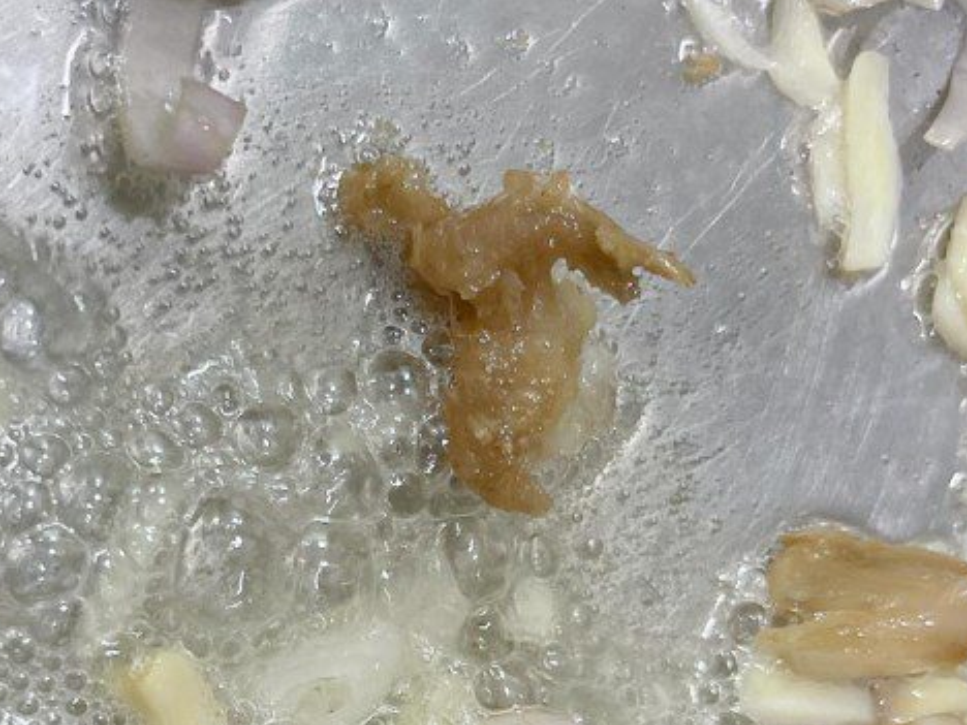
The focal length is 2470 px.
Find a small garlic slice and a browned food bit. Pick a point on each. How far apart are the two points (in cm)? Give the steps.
Small garlic slice: at (868, 168), depth ~ 28.0 cm
Browned food bit: at (505, 304), depth ~ 25.8 cm
Difference across the image ~ 4.6 cm
Depth difference = 28.0 - 25.8 = 2.2 cm
Total distance = sqrt(difference across the image**2 + depth difference**2) = sqrt(4.6**2 + 2.2**2) = 5.1 cm
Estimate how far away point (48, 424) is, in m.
0.265
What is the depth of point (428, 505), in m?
0.270
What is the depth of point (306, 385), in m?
0.269
